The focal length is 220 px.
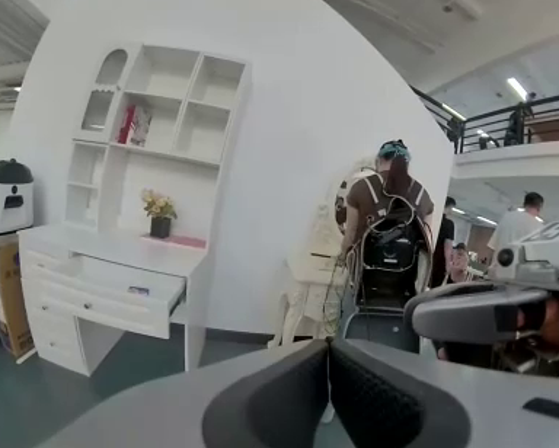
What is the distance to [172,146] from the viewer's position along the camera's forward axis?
1.191 m

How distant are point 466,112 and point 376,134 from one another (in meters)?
4.635

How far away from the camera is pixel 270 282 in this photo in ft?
5.203

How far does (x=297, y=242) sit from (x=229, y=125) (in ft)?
2.889

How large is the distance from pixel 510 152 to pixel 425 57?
10.302 feet

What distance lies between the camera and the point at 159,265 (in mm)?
955

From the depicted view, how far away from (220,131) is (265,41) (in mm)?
758

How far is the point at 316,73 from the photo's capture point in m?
1.452

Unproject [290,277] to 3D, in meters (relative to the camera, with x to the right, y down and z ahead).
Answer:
(0.061, 0.323, 1.316)

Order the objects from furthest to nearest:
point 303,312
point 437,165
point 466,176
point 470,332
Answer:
point 466,176 > point 437,165 > point 303,312 > point 470,332

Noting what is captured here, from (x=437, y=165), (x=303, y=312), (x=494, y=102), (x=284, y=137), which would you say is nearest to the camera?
(x=303, y=312)

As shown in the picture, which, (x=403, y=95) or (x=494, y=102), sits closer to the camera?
(x=403, y=95)

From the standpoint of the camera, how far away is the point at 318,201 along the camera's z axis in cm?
156.4

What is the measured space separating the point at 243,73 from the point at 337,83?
2.369 feet

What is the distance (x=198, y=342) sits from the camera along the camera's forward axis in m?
1.275

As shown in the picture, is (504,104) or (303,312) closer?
(303,312)

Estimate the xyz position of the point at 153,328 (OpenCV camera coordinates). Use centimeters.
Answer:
(-44.9, 34.8, 69.3)

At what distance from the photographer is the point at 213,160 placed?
4.026ft

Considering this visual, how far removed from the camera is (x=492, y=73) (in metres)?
2.936

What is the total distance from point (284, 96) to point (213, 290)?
4.721ft

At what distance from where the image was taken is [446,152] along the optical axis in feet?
5.469

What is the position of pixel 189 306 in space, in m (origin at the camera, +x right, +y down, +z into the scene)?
(-0.422, 0.370, 0.974)

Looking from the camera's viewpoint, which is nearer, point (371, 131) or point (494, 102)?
point (371, 131)
